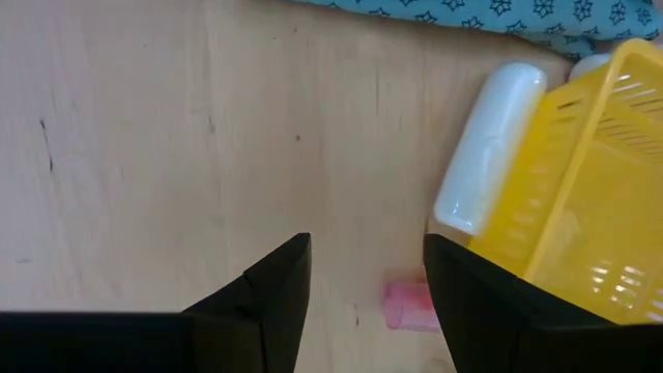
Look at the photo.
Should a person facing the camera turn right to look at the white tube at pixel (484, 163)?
no
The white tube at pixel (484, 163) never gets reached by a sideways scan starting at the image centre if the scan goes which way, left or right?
left
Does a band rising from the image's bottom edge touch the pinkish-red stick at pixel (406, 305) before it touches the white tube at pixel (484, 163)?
yes
